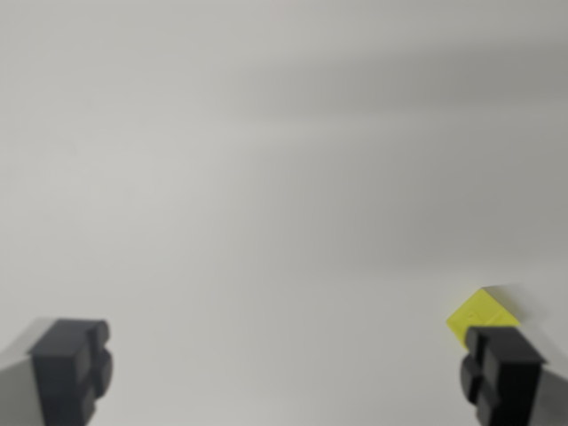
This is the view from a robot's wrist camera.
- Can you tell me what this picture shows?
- A small yellow block sits on a plain pale surface near the right-hand one of two dark gripper fingers.
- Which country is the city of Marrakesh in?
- Marrakesh is in Morocco.
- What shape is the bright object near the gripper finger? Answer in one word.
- Cube
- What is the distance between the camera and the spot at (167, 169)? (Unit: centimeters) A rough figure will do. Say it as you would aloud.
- forty-six centimetres
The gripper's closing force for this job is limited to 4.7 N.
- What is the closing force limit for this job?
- 4.7 N
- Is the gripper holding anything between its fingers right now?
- No, the gripper is open with nothing held between its fingers.
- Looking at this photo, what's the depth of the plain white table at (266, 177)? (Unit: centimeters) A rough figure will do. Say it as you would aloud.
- forty-six centimetres
